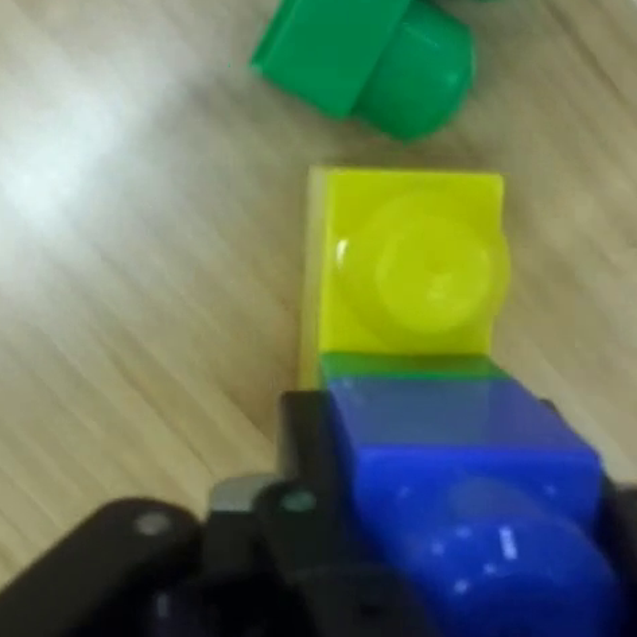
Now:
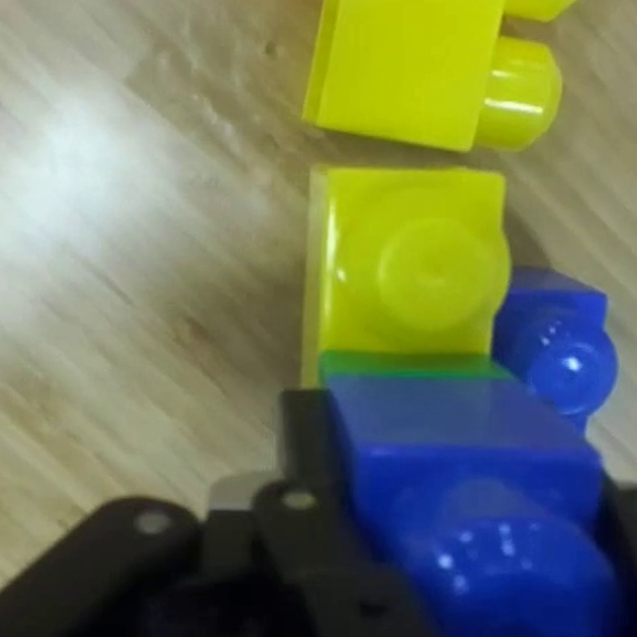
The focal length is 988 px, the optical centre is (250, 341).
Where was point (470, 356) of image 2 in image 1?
moved
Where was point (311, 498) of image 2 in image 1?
on the gripper
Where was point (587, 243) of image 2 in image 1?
out of view
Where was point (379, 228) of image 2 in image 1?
moved
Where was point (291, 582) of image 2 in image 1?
on the gripper
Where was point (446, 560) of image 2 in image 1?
moved
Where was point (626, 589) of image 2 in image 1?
on the gripper
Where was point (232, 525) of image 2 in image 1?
on the gripper
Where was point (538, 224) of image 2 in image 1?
out of view
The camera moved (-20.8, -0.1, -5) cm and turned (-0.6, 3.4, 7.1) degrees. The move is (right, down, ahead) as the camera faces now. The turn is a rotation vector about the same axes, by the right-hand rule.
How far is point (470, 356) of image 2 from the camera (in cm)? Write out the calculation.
In image 1: it moved, so can't triangulate
Depth ≈ 18.1 cm
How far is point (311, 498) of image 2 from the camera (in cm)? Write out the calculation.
In image 1: it moves with the camera, so can't triangulate
Depth ≈ 12.8 cm
